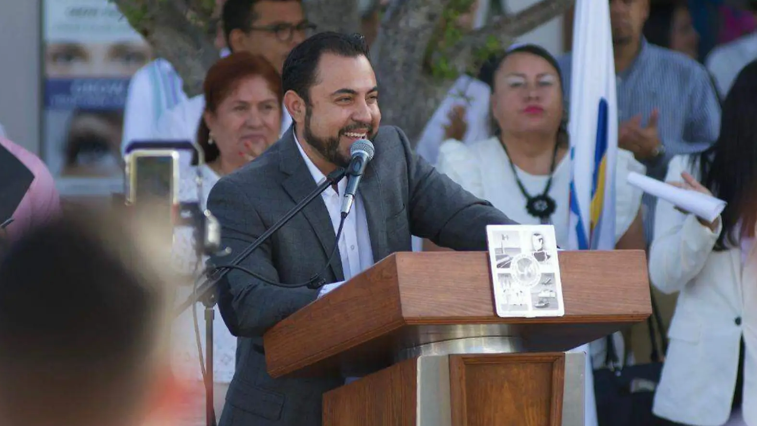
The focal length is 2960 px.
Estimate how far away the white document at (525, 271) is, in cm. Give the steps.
Edge pixels: (524, 224), (524, 318)
Actual size across the view ≈ 22.2 cm
Size in pixels = 318 − 224 = 94 px
Distance = focal length × actual size / size in pixels = 2960 × 22.2 / 94 = 699.1 cm
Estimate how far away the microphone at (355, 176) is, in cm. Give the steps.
Edge pixels: (362, 138), (347, 216)
Actual size across the view ≈ 21.4 cm
Size in pixels = √((362 − 347)² + (216 − 138)²) = 79 px
Distance = focal length × actual size / size in pixels = 2960 × 21.4 / 79 = 801.8 cm
